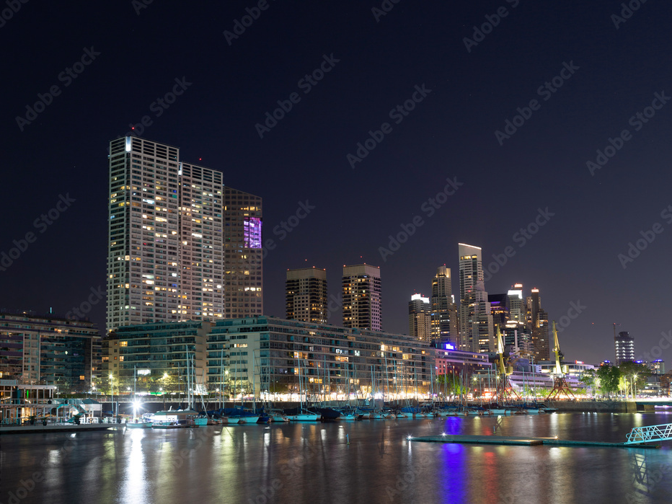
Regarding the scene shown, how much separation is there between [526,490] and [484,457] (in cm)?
2123

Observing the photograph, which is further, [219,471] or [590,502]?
[219,471]

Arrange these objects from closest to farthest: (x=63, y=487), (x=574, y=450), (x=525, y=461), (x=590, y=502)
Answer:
(x=590, y=502), (x=63, y=487), (x=525, y=461), (x=574, y=450)

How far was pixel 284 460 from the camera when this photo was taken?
7009 centimetres

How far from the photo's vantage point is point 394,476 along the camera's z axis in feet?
186

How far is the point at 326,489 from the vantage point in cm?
5041

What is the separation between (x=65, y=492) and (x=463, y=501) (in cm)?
2856

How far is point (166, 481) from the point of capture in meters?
55.1

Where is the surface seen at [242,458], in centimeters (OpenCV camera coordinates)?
(-970, 2143, 7298)

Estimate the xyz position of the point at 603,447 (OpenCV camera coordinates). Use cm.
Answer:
(3033, 2212, 7931)

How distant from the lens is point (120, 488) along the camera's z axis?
52099 mm

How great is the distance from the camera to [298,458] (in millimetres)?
72081

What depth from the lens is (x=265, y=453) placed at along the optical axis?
7753 cm

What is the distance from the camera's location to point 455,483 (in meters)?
52.2

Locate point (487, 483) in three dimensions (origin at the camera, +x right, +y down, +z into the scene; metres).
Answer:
(11.20, 17.08, 51.74)

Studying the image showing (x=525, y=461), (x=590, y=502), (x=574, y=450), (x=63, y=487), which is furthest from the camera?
(x=574, y=450)

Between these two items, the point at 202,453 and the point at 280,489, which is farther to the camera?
the point at 202,453

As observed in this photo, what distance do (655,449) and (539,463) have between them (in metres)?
21.2

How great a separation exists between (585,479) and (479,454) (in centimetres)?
1994

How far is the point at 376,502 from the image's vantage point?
146ft

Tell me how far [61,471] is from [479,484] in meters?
37.8

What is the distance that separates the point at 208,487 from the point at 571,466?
31.5 metres
